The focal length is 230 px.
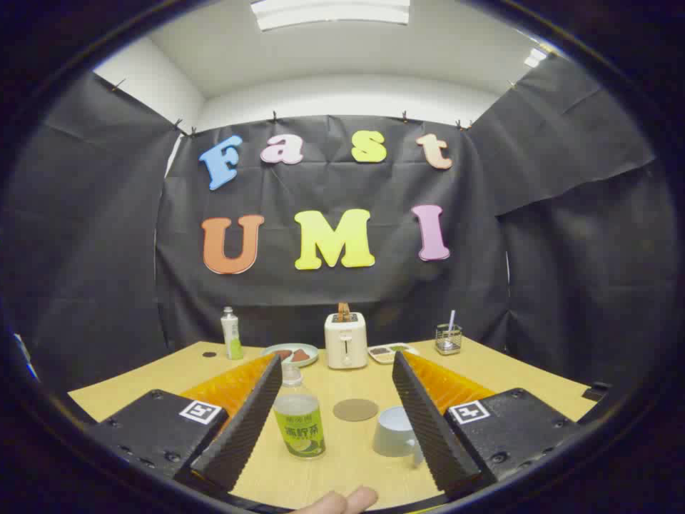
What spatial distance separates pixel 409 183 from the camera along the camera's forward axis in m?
1.019

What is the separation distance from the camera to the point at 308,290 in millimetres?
911

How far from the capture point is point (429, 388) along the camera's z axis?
92mm

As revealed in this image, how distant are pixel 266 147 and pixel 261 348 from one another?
3.574ft

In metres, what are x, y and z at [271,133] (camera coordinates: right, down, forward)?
(-0.385, -0.774, 1.040)

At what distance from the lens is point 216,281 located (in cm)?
88.7

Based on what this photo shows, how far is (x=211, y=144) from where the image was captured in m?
1.005

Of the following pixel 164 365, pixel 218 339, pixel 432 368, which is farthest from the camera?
pixel 218 339

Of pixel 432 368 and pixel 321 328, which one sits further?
pixel 321 328

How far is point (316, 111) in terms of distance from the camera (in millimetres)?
1113

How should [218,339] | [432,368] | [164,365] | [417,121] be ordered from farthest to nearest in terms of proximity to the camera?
[417,121], [218,339], [164,365], [432,368]

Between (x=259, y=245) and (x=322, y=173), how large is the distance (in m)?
0.479

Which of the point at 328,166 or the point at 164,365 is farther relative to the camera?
the point at 328,166

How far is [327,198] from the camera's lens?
3.254ft

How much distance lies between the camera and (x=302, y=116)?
106.1 centimetres

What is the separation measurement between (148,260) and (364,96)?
1684 millimetres

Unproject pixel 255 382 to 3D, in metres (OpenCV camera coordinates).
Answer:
(-0.047, 0.077, 0.099)

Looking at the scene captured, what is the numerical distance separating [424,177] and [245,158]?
91.9 centimetres

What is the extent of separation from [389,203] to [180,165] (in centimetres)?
113.6

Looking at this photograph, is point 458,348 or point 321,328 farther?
point 321,328

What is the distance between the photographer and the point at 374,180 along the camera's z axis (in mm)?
1021

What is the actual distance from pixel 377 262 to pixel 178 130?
148.2cm

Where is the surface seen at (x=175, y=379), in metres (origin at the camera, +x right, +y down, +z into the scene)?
(-0.443, 0.370, 0.395)
